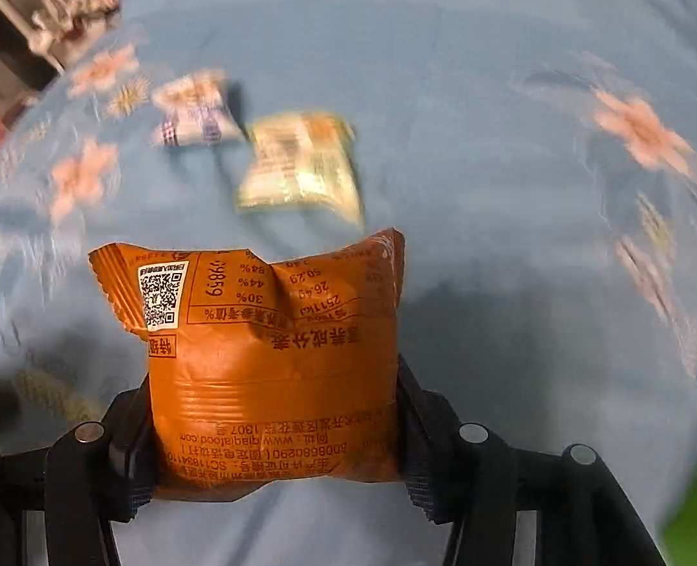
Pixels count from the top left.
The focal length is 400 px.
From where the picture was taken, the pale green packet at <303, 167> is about 24.1 centimetres away.
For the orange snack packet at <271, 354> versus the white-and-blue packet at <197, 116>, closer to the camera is the orange snack packet.
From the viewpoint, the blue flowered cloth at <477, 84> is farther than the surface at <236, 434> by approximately 23.4 centimetres.
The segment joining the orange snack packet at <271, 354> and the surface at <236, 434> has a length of 1.9 centimetres.
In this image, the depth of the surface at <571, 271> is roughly 21.7 centimetres.
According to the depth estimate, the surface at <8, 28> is 67.1 centimetres from the camera.
